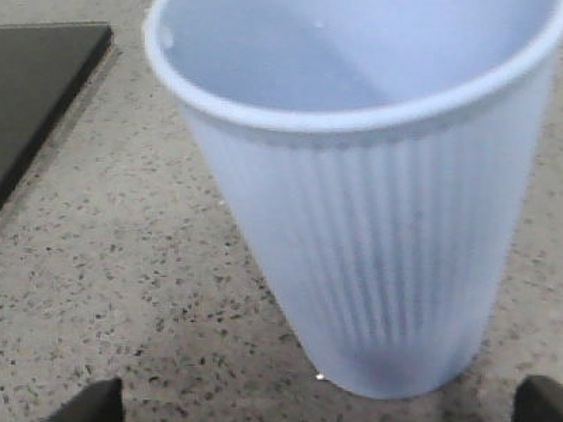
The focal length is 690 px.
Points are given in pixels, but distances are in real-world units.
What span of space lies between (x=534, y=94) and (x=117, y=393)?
0.086m

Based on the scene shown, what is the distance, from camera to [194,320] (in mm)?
224

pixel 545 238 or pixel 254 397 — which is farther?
pixel 545 238

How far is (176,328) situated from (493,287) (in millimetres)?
103

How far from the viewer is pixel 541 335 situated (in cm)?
19.6

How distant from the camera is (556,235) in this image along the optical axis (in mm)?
222

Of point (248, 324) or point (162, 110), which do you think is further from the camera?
point (162, 110)

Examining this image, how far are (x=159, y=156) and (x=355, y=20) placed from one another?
13.7 centimetres

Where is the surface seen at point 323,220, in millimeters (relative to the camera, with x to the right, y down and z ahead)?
(8, 2, 128)

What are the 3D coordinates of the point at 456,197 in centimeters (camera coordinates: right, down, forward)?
(3.3, -0.3, 12.7)

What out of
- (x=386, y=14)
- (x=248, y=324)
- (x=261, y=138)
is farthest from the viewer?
(x=248, y=324)

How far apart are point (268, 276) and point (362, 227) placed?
0.040m

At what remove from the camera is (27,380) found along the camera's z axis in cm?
21.9

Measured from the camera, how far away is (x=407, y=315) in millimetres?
155

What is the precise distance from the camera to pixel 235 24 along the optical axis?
0.550 feet

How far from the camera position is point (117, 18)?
0.389 m

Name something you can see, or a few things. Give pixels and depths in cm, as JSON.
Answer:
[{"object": "cup", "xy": [363, 144], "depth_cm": 11.3}]

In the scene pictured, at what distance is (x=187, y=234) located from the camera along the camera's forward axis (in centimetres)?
25.4
